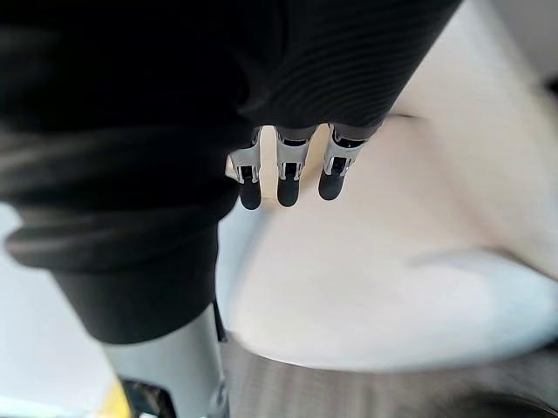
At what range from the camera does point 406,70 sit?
0.063 metres

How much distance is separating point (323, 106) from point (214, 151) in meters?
0.033

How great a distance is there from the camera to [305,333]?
18.59 inches

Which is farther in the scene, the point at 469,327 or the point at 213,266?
the point at 469,327

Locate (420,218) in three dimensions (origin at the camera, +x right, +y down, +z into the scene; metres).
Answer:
(0.211, -0.004, 0.376)

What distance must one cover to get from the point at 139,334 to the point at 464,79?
351 mm

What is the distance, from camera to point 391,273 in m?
0.374

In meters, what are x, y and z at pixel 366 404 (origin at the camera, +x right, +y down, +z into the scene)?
(0.245, 0.476, 0.687)

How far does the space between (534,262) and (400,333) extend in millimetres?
171

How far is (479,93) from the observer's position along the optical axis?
10.34 inches

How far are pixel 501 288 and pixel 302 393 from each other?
2.537 ft

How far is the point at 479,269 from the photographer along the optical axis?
306 mm

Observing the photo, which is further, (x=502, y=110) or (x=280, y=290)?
(x=280, y=290)

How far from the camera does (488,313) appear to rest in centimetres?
30.7

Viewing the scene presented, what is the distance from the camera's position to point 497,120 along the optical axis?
0.843 feet

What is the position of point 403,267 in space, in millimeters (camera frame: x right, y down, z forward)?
(180, 65, 363)

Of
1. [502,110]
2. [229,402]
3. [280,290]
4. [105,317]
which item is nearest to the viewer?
[105,317]

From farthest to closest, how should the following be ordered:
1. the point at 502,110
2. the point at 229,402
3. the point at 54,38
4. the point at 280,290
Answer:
the point at 229,402
the point at 280,290
the point at 502,110
the point at 54,38

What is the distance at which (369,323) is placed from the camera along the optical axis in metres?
0.383

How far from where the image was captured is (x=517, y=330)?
308mm

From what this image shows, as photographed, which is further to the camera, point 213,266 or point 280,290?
point 280,290

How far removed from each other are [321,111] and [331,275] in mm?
420

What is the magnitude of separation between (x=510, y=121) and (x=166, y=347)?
338 millimetres
